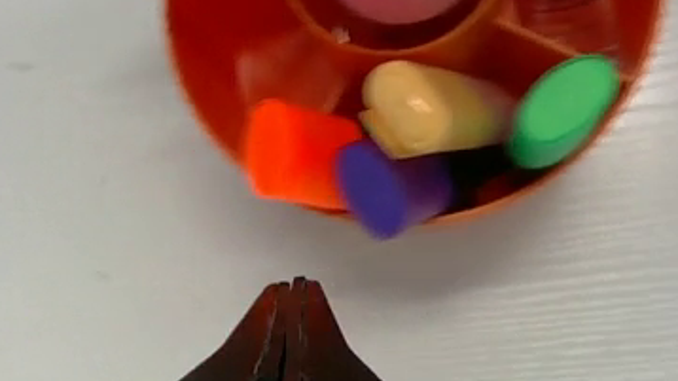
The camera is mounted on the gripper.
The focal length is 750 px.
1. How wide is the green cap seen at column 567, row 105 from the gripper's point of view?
1.7 cm
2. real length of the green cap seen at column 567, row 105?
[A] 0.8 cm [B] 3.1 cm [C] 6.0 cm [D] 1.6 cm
B
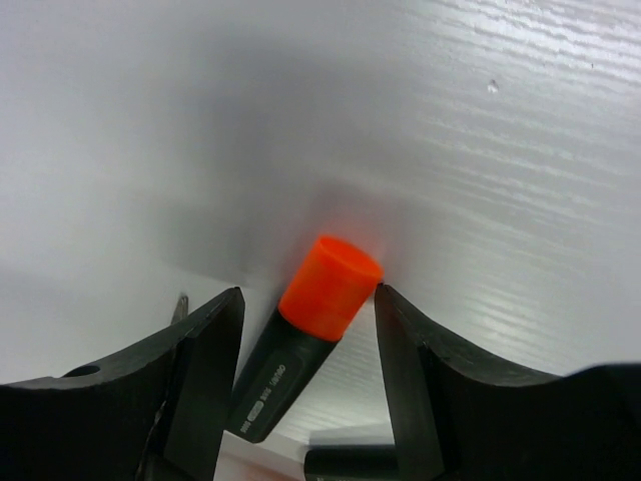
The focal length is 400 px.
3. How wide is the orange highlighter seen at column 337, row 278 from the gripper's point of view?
2.5 cm
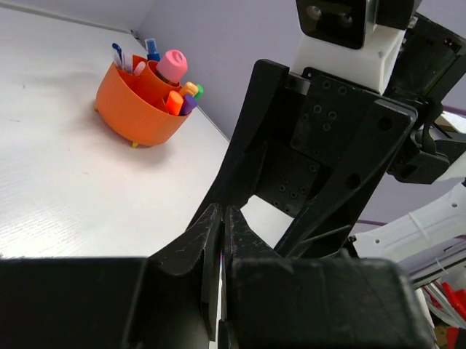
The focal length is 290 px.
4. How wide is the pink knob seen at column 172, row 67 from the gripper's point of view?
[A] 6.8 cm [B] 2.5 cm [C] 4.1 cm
C
